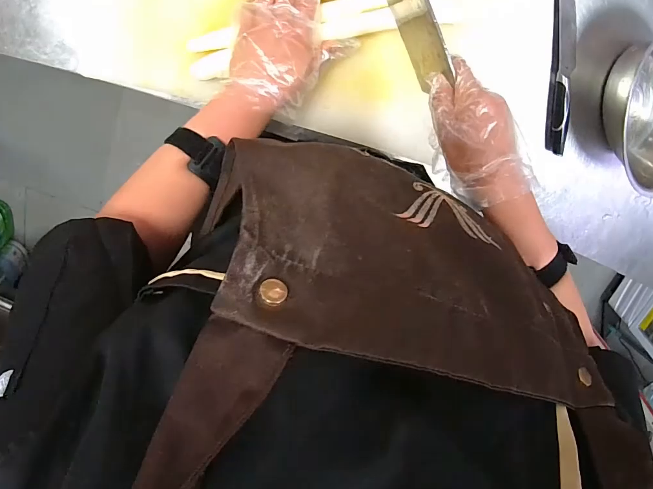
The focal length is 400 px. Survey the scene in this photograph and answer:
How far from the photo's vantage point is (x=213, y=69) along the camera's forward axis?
0.367 m

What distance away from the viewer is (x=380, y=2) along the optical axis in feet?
1.184

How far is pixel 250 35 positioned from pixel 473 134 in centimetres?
22.2

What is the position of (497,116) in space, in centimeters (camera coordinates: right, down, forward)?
(13.8, -10.0, 28.5)

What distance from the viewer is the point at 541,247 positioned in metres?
0.301

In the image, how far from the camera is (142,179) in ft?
0.967

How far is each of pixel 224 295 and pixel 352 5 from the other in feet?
1.128

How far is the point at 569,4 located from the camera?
1.300 feet

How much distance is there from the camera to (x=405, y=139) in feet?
1.492

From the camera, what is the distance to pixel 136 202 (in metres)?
0.288

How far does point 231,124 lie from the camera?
0.326 m

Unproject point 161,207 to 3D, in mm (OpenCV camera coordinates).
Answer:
(-129, -28, 291)

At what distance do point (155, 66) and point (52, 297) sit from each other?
305 millimetres

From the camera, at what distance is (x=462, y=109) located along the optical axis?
29.0 centimetres

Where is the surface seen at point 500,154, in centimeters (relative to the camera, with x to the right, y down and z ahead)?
(13.8, -6.8, 28.4)
